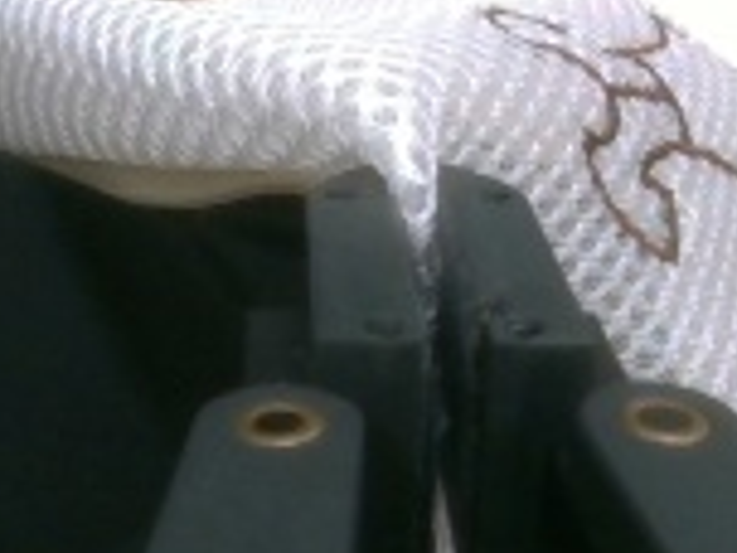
est. distance the surface at <273, 75> to the surface at <385, 206> ... 24 mm.
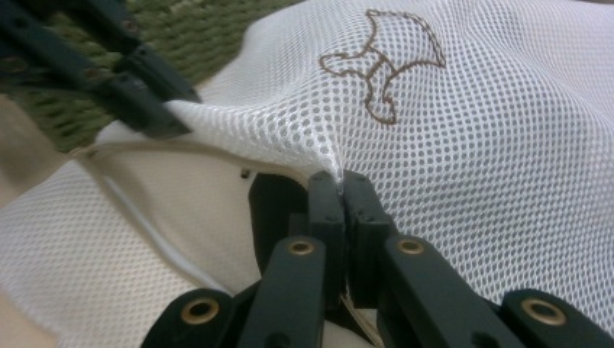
est. distance the surface at <553, 135> to the brown stitched emblem seen at <381, 61> ... 83 mm.
